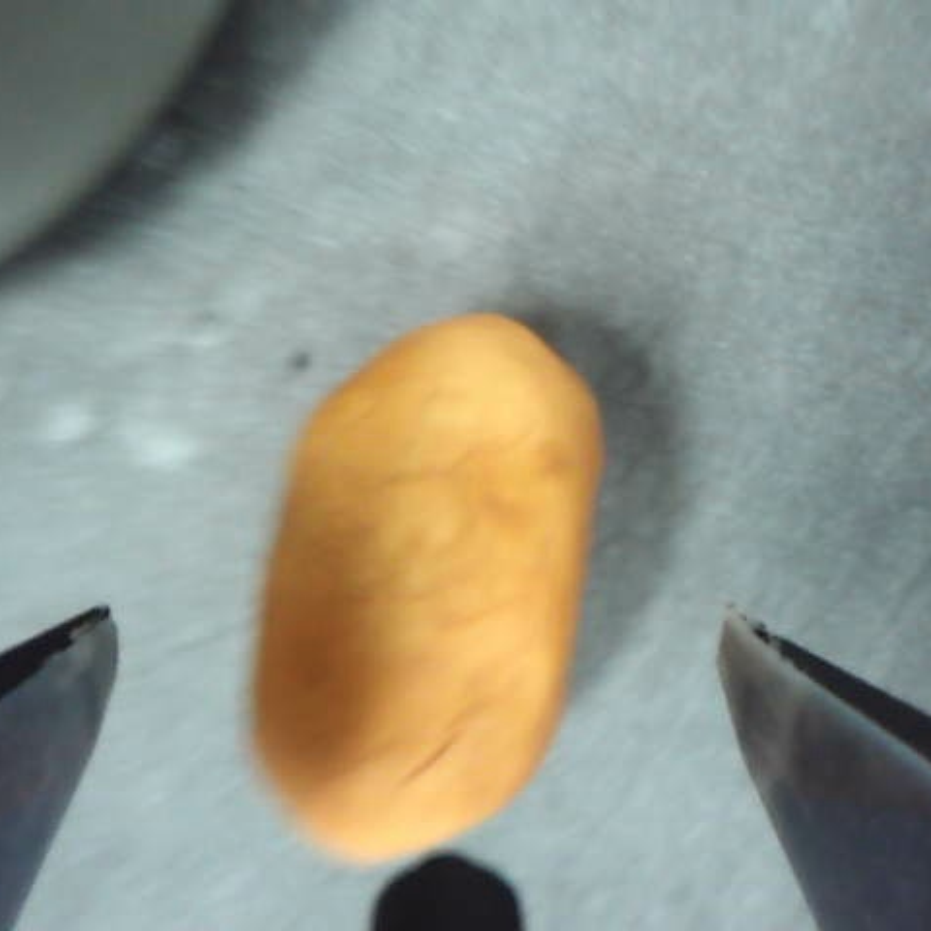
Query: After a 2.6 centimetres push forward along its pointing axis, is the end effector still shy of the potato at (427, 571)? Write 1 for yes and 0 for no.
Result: 0
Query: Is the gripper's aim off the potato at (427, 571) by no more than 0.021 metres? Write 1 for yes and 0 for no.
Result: 1
